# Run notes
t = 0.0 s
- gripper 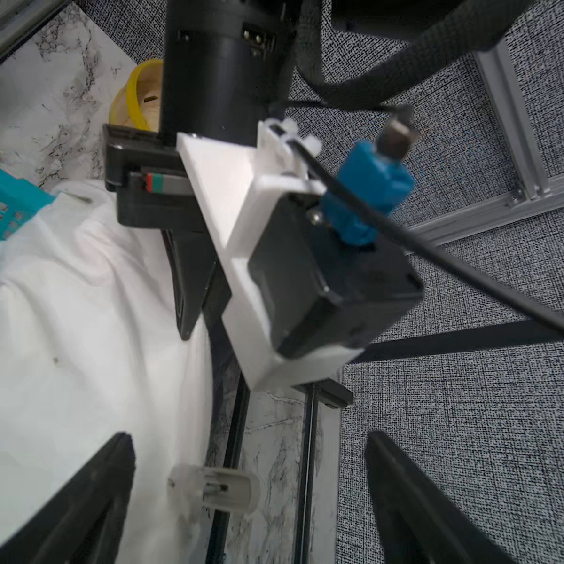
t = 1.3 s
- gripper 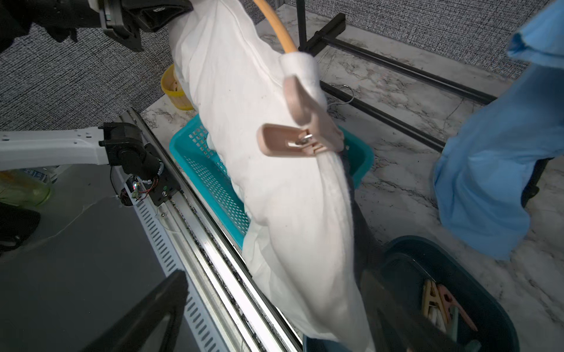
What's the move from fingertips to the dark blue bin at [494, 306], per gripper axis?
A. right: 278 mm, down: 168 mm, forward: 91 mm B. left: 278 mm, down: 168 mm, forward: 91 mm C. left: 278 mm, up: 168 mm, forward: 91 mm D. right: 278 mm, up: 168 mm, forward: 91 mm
A.
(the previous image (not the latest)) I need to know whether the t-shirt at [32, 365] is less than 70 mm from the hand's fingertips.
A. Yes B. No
B.
